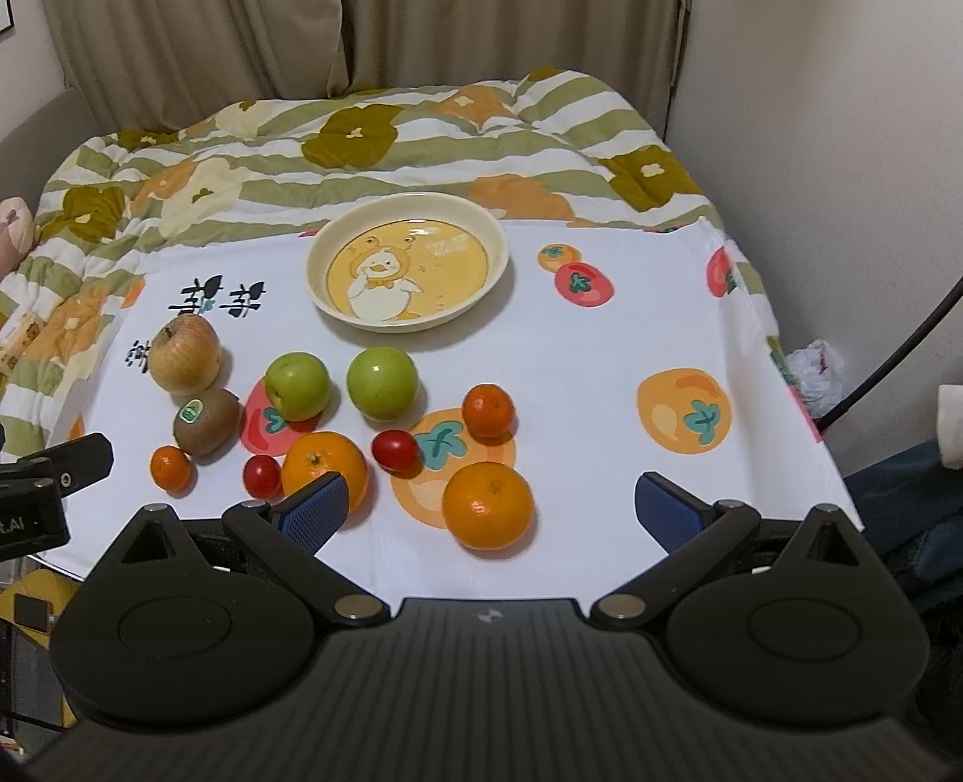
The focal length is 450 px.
[request] What would you say the width of the small orange fruit at (486, 500) is?
A: 1.4 inches
B: 0.9 inches
C: 3.5 inches
D: 2.2 inches
[reply] D
[request] What depth would a depth sensor at the camera report for the pale reddish apple?
A: 12.2 inches
B: 20.3 inches
[reply] A
[request] Estimate the true distance between the small orange fruit at (486, 500) and the kiwi at (205, 421).
A: 29.1 inches
B: 19.5 inches
C: 13.1 inches
D: 8.8 inches
[reply] D
